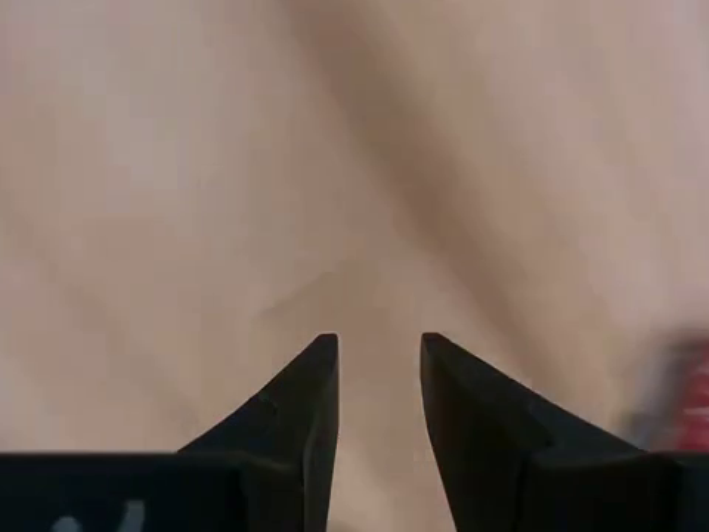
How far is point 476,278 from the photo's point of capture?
7.64 inches

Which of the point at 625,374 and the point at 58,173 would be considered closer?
the point at 58,173

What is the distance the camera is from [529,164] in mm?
188

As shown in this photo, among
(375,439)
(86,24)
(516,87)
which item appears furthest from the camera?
(375,439)

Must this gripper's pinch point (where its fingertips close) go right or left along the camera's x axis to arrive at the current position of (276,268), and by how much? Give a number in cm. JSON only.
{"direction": "left", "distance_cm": 3.7}

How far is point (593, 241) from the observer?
0.647ft

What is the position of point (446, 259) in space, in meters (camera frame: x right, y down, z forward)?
(0.036, -0.003, 0.191)

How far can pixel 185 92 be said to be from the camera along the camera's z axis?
16.7cm

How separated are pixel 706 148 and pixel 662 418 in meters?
0.12

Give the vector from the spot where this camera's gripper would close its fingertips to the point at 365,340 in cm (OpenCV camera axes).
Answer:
(-0.3, 1.1, 8.4)

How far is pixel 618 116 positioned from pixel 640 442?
0.469 feet

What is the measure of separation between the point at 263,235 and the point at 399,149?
0.06m

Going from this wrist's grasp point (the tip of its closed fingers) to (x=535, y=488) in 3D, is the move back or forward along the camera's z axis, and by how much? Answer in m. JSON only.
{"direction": "back", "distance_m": 0.051}

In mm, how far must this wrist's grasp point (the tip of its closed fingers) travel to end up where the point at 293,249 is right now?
83

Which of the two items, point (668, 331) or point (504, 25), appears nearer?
point (504, 25)

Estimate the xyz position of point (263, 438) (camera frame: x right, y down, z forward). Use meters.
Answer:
(-0.012, 0.022, 0.060)

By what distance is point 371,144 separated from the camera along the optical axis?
0.587 ft

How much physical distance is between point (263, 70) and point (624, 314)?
17.5 cm

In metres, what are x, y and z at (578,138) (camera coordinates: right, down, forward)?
(0.087, -0.050, 0.188)

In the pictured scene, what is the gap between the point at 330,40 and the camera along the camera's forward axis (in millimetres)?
170

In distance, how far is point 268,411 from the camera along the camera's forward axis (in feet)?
0.22

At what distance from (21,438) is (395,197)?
17.5cm

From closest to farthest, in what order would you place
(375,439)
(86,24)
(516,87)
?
(86,24)
(516,87)
(375,439)

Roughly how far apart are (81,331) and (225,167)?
8.3 centimetres

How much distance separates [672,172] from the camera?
19.6 cm

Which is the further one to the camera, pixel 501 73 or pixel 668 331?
pixel 668 331

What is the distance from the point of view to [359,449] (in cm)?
20.2
